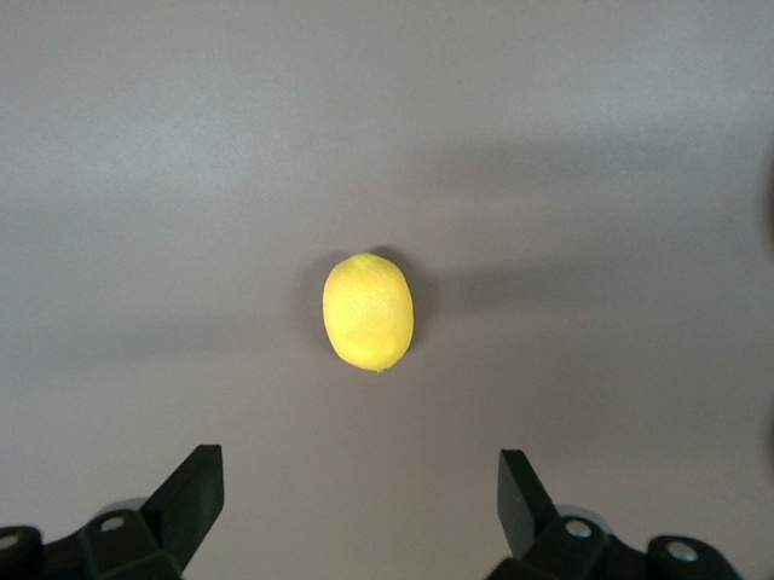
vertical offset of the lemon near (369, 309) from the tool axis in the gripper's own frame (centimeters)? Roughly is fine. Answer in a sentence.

The gripper's vertical error to the lemon near (369, 309), expressed in its own frame, is 4 cm up.

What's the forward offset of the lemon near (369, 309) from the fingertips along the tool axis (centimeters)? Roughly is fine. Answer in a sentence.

Along where the gripper points, the separation between its tips and the lemon near (369, 309) is 14 cm.

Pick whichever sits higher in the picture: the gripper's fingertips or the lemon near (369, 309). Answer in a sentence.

The lemon near (369, 309) is higher in the picture.

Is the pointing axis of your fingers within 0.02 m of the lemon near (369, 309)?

No.

